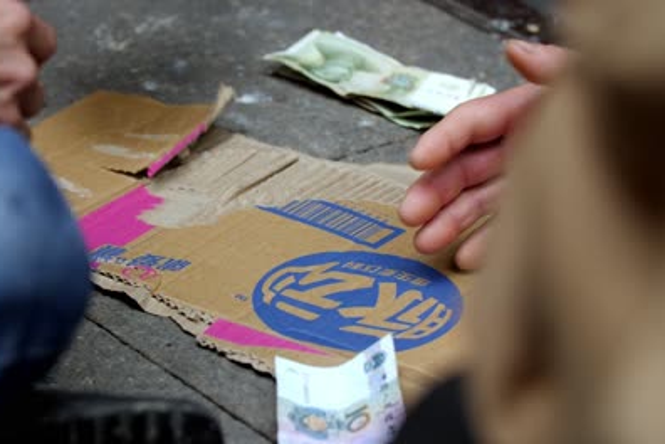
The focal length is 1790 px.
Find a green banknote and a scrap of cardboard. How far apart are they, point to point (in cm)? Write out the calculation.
Green banknote: pixel (378, 79), depth ≈ 109.2 cm
Scrap of cardboard: pixel (257, 244), depth ≈ 89.6 cm
Gap across the image ≈ 12.0 cm
Depth gap = 109.2 - 89.6 = 19.6 cm
Distance = √(gap across the image² + depth gap²) = √(12.0² + 19.6²) = 23.0 cm
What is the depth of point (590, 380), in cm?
49.6
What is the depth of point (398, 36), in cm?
118.6
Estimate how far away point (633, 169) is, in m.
0.494
